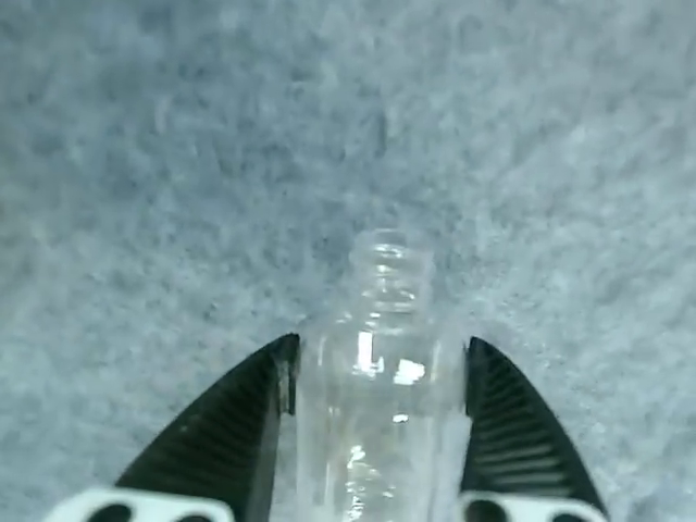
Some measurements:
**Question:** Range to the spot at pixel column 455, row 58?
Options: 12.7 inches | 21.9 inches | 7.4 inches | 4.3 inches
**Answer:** 4.3 inches

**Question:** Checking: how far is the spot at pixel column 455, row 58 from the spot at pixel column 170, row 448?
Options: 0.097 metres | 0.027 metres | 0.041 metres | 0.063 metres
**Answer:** 0.097 metres

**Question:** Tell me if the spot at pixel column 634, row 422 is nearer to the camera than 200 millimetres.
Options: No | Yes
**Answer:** Yes

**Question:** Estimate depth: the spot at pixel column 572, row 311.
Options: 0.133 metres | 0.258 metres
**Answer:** 0.133 metres

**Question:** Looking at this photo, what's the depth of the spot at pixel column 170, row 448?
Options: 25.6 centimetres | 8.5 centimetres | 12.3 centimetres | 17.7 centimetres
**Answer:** 8.5 centimetres

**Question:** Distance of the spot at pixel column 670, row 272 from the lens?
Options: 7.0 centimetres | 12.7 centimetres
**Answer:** 12.7 centimetres

